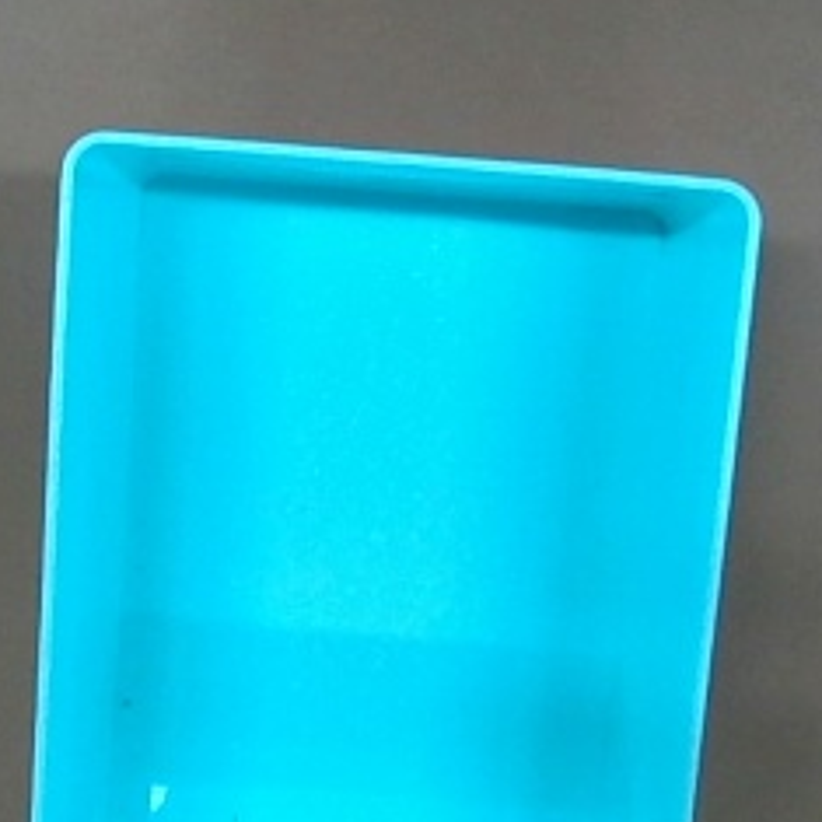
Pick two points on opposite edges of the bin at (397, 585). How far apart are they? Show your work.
Real size ≈ 24.5 cm
Edges: (43, 560), (716, 616)
Apparent size = √((716 - 43)² + (616 - 560)²) = 675 px
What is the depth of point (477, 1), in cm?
55.8
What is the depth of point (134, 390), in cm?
57.5
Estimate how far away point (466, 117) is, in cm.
56.4
